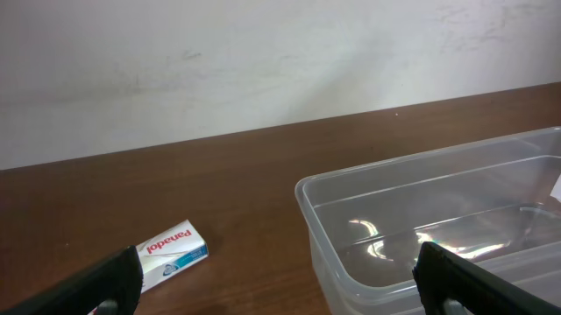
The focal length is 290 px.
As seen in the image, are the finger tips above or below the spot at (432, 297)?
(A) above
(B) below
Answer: A
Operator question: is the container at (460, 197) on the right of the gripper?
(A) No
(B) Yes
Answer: B
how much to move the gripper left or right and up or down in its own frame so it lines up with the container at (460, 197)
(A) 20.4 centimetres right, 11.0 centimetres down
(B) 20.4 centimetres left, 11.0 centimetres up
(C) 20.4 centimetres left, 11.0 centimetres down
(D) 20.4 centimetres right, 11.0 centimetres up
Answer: A
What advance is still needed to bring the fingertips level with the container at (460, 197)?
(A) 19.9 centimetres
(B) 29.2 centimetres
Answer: A
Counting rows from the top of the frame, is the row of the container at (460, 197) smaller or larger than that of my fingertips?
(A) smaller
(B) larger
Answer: A
